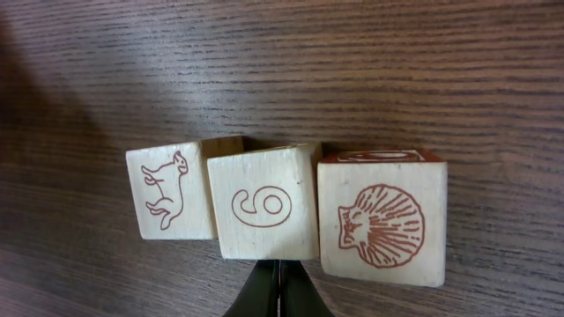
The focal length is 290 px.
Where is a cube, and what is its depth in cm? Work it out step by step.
Location: (382, 186)
Opposite edges: (320, 218), (445, 218)
Size in the image = 445 - 320 = 125 px
True size ≈ 2.8 cm
Distance = focal length · true size / size in the image = 290 · 2.8 / 125 = 6.5 cm
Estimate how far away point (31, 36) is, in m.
0.14
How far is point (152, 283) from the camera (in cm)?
13.5
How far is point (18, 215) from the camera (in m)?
0.16
